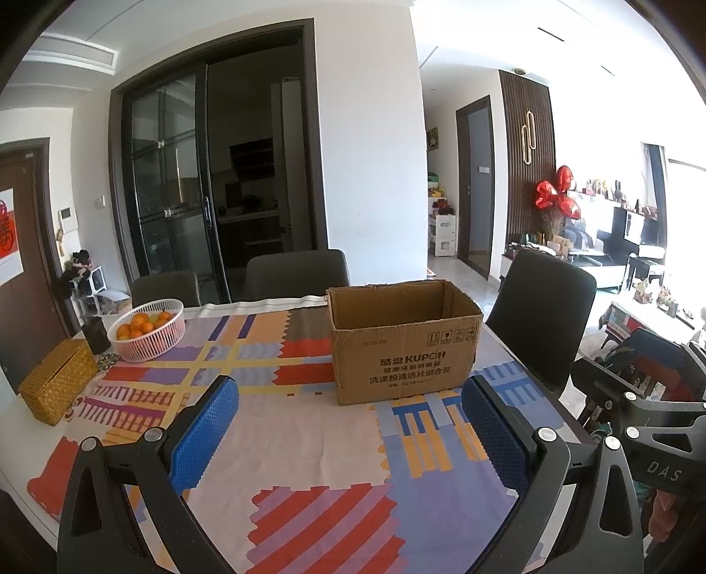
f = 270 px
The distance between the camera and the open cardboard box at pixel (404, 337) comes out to 0.37 m.
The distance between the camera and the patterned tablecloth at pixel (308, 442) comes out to 0.36 m.
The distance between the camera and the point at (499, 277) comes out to 2.57 m.
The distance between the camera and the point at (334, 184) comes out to 1.41 m.
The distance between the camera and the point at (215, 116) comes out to 1.39 m.
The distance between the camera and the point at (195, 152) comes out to 1.35 m.
